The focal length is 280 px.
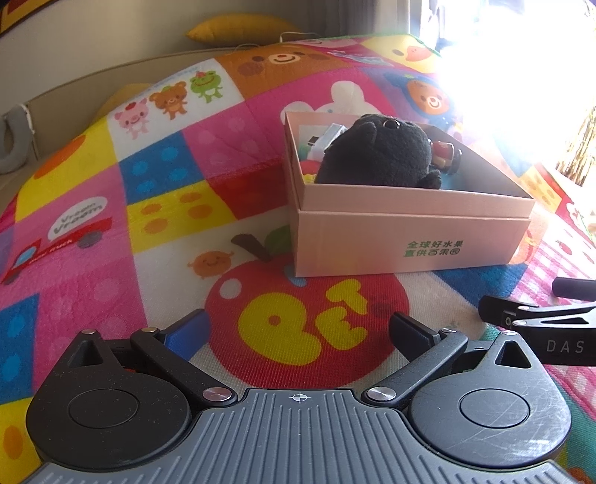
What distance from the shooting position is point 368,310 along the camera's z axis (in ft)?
0.554

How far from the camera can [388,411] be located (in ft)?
0.177

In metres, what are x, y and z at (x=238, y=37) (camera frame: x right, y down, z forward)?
(-0.205, -0.706, 0.734)

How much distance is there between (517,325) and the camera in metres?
0.097

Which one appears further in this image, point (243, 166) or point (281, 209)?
point (243, 166)

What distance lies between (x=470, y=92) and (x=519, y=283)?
448 millimetres

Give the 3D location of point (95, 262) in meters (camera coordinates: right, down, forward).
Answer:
(-0.171, 0.014, 0.189)

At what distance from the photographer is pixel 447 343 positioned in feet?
0.269

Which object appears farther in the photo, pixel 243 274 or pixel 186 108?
pixel 186 108

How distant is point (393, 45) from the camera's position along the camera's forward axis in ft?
1.719

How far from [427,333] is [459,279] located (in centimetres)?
11.4

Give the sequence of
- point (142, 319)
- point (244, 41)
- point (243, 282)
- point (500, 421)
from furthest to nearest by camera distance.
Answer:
point (244, 41) > point (243, 282) > point (142, 319) > point (500, 421)

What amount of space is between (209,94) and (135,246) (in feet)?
0.816

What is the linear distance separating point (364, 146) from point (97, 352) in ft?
0.532

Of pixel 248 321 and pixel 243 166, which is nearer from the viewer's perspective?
pixel 248 321

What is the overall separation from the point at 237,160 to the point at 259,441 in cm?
31.7

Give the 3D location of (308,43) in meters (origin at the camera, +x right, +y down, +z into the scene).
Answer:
(0.022, -0.477, 0.532)

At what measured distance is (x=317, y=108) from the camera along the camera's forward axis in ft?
1.144

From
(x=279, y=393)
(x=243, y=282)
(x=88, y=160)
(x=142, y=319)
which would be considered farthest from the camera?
(x=88, y=160)

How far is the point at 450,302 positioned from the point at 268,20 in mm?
999

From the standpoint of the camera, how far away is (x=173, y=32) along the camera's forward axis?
0.817 metres

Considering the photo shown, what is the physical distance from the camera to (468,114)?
0.390 m

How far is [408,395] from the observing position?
61 mm
